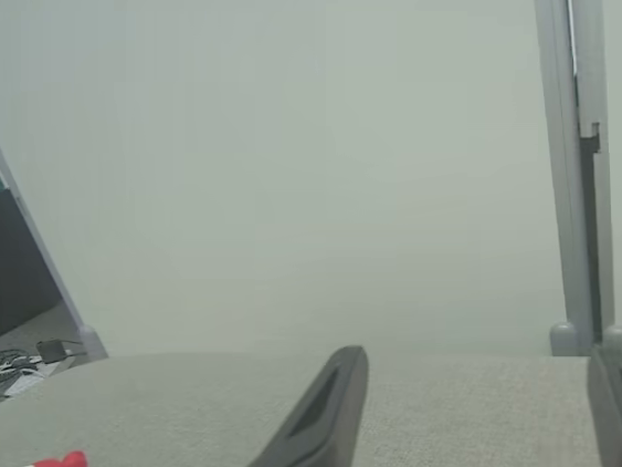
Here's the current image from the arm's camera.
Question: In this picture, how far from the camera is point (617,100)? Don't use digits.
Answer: five hundred seventy-nine millimetres

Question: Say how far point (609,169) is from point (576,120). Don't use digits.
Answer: seventy-three millimetres

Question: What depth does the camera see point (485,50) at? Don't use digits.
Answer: six hundred sixty-two millimetres

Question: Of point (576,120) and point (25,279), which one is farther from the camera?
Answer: point (25,279)

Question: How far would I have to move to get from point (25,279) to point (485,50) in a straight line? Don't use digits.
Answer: one thousand nine hundred sixty millimetres

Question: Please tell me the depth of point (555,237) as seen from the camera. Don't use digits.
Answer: six hundred seventy-nine millimetres

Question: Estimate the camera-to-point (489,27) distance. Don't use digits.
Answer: six hundred fifty-two millimetres

